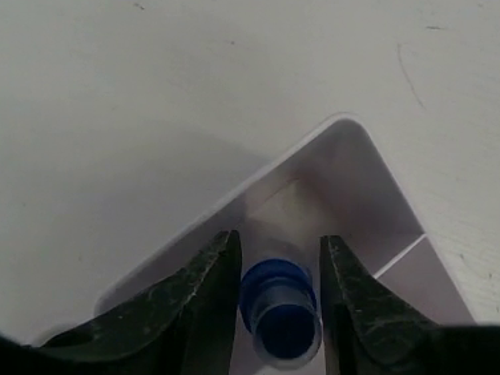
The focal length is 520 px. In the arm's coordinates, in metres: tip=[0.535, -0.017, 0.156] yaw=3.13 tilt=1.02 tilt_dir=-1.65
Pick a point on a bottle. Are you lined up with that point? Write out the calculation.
Bottle: at (282, 319)
Spot straight below the gripper: (260, 250)
Error right in the picture ≈ -0.001 m
Error up in the picture ≈ -0.017 m
Picture right, in the arm's axes = (cos(yaw), sin(yaw)) = (cos(3.13), sin(3.13)) = (-1.000, 0.012)
Picture up, in the arm's axes = (-sin(yaw), cos(yaw)) = (-0.012, -1.000)
Move = error right × picture right + error up × picture up = -0.001 × (-1.000, 0.012) + (-0.017) × (-0.012, -1.000) = (0.001, 0.017) m
New position = tip + move = (0.535, -0.017) + (0.001, 0.017) = (0.536, 0.000) m
Distance to move = √(0.001² + 0.017²) = 0.017 m
Lined up (within 0.02 m)? 0.017 < 0.02, so yes
